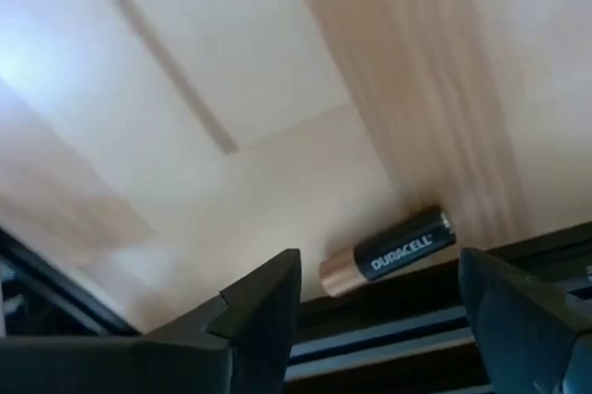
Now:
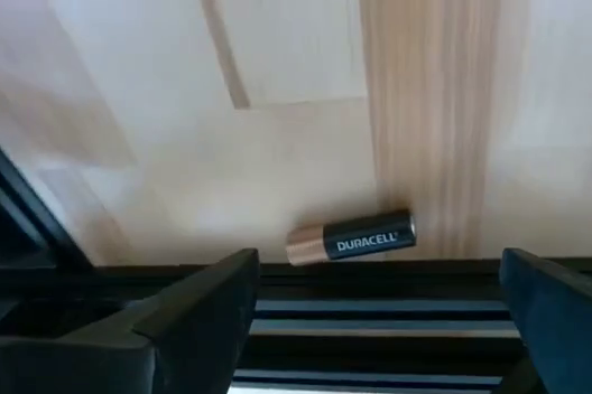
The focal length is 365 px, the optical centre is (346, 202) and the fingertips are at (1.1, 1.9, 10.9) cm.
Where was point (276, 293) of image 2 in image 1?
[318, 332]
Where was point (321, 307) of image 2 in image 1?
[365, 336]
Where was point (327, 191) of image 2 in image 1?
[343, 206]
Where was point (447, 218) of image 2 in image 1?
[485, 202]
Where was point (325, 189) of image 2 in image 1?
[341, 205]
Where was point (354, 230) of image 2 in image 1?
[385, 244]
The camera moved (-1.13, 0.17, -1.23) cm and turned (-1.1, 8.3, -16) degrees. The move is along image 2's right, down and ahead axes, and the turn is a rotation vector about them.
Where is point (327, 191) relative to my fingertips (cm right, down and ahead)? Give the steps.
In image 1: (343, 206)
Lens distortion: small
Without the rotation = (343, 206) rotated by (1.1, -8.3, 16) degrees = (290, 191)
Parallax in x = 290 − 327 = -37 px
Pixels from centre = 290 − 346 = -56 px
Depth = (focal length × move right − pixels from centre × move ahead) / parallax = (365 × (-1.13) − (-56) × (-1.23)) / (-37) = (-412.45 − 68.88) / (-37) = -481.33 / (-37) = 13.0 cm
Right of the camera = (x − centre x) × depth / focal length = (327 − 346) × 13.0 / 365 = -0.7 cm
Down from the camera = (y − centre y) × depth / focal length = (191 − 202) × 13.0 / 365 = -0.4 cm
Offset = (right, down, depth) − fingertips = (-0.7, -0.4, 13.0) − (1.1, 1.9, 10.9) = (-1.8, -2.3, 2.1) cm
If I closed now, would that point be between the fingertips? no
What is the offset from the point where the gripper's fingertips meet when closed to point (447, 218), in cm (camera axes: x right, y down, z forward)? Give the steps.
In image 1: (485, 202)
Lens distortion: small
Without the rotation = (485, 202) rotated by (1.1, -8.3, 16) degrees = (424, 225)
Parallax in x = 424 − 447 = -23 px
Pixels from centre = 424 − 346 = 78 px
Depth = (focal length × move right − pixels from centre × move ahead) / parallax = (365 × (-1.13) − 78 × (-1.23)) / (-23) = (-412.45 − (-95.94)) / (-23) = -316.51 / (-23) = 13.8 cm
Right of the camera = (x − centre x) × depth / focal length = (447 − 346) × 13.8 / 365 = 3.8 cm
Down from the camera = (y − centre y) × depth / focal length = (218 − 202) × 13.8 / 365 = 0.6 cm
Offset = (right, down, depth) − fingertips = (3.8, 0.6, 13.8) − (1.1, 1.9, 10.9) = (2.7, -1.3, 2.9) cm
If I closed now, would that point be between the fingertips? no
